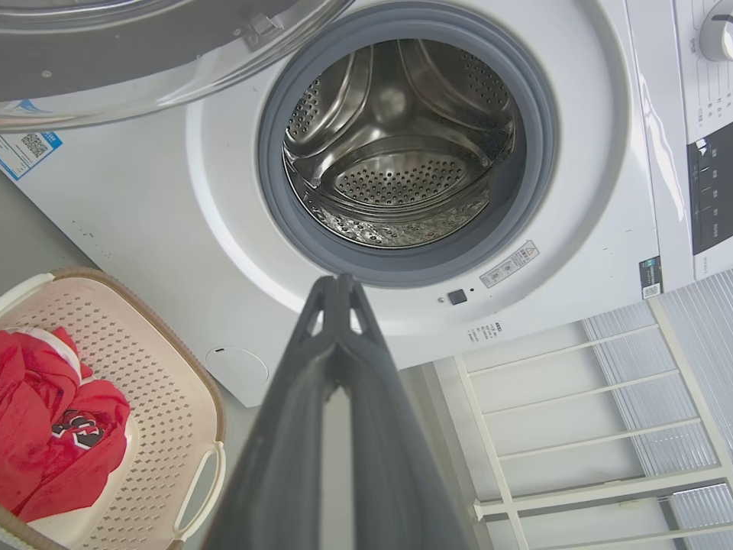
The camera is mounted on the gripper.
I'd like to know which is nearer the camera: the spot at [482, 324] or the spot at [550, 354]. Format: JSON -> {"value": "spot at [482, 324]"}
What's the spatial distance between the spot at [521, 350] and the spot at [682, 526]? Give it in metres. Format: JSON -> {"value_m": 1.09}
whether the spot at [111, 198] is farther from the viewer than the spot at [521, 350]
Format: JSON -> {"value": false}
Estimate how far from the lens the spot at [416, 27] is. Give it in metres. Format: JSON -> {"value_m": 0.36}
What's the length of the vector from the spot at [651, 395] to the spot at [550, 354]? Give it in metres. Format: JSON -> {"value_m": 0.51}
